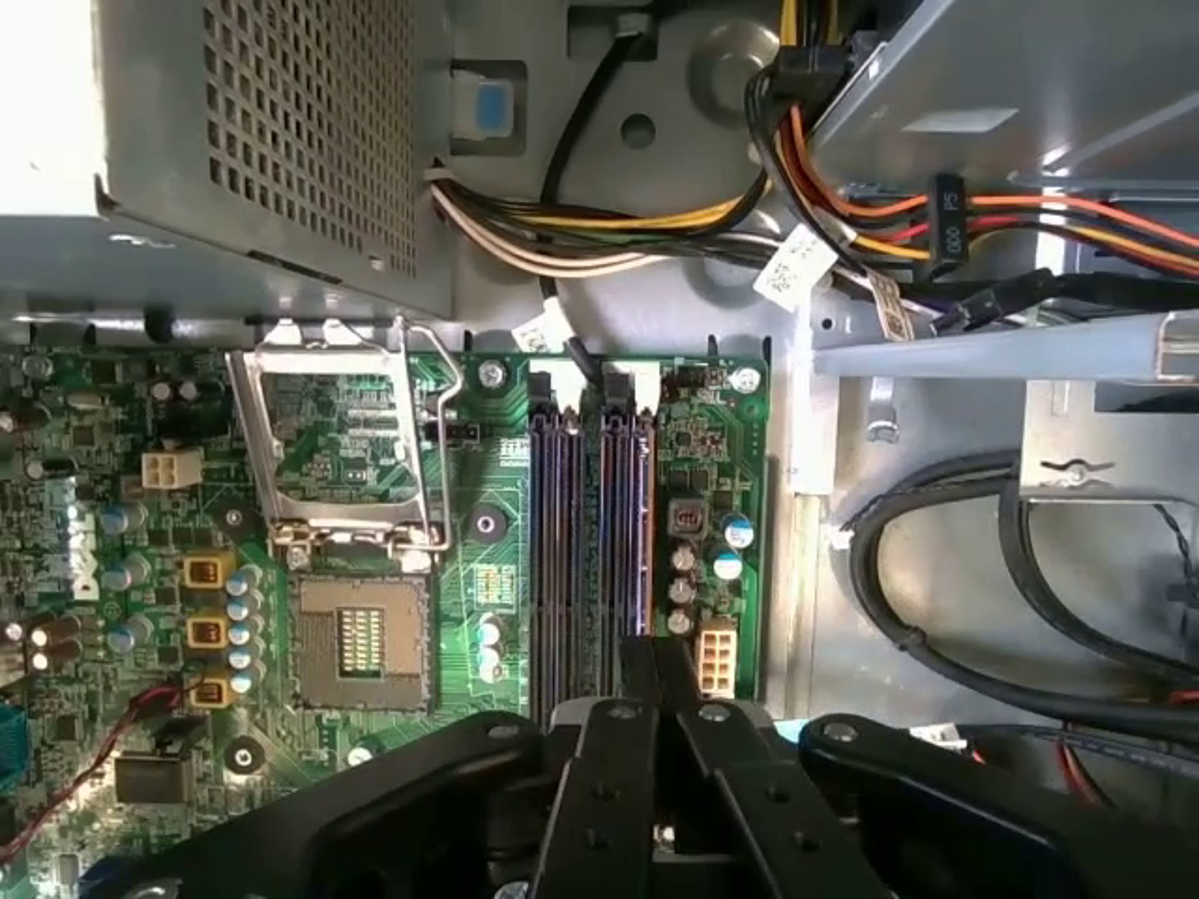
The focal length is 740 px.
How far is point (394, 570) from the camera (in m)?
0.216
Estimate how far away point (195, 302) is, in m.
0.171
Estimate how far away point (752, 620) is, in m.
0.218
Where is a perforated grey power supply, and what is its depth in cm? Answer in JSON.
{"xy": [265, 132], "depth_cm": 9.9}
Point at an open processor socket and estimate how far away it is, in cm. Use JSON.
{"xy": [366, 639], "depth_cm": 21.9}
